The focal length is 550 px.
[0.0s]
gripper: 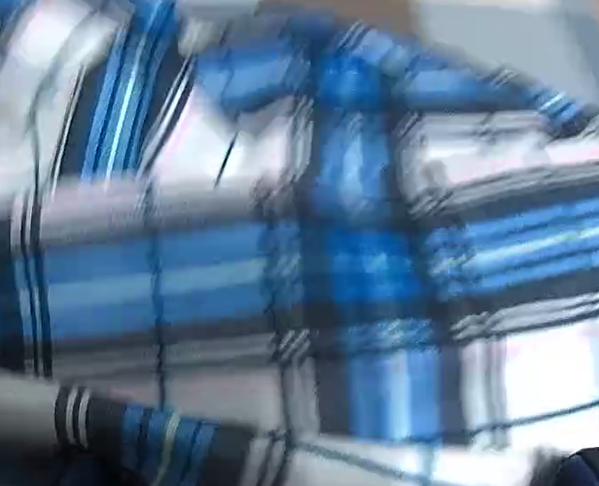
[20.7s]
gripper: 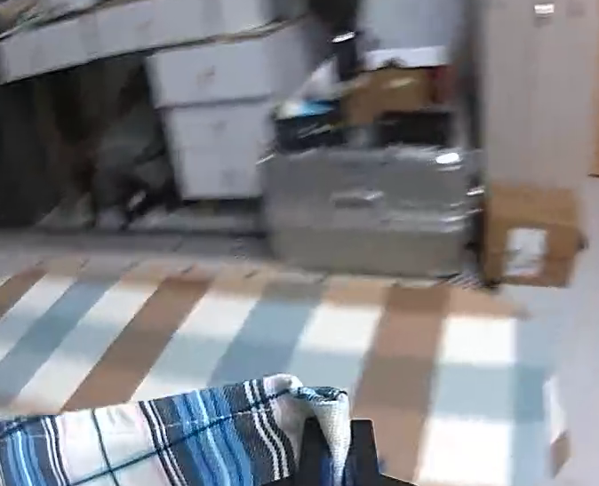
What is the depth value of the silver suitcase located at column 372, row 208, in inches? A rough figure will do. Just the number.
47
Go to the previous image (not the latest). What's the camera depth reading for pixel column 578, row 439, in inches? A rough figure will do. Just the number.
4
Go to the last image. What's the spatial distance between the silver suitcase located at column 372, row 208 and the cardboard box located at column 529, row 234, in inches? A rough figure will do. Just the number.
14
